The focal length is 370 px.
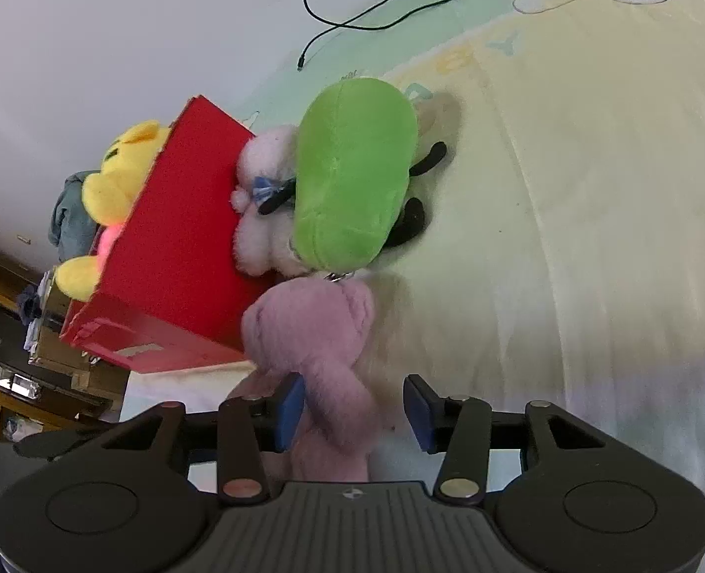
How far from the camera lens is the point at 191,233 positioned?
0.25 meters

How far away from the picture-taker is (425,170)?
225mm

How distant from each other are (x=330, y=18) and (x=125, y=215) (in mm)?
529

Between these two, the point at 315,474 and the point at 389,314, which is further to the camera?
the point at 389,314

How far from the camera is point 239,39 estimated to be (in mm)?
567

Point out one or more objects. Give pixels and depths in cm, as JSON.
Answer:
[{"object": "pink bear", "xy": [315, 335], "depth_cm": 15.4}]

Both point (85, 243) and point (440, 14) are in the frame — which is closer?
point (440, 14)

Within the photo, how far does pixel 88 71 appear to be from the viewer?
23.33 inches

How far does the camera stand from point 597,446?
0.06m

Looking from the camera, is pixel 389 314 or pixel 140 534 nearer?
pixel 140 534

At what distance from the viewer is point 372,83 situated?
20.8 cm

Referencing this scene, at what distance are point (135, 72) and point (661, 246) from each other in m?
0.92

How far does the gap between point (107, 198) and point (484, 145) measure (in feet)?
0.82

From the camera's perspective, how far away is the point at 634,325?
11.2 cm

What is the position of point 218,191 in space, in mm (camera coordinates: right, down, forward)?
(-106, -75, 273)

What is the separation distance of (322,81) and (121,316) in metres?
0.39

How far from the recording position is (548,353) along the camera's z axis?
13.4cm

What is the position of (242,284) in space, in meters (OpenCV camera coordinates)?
(-0.083, -0.002, 0.274)
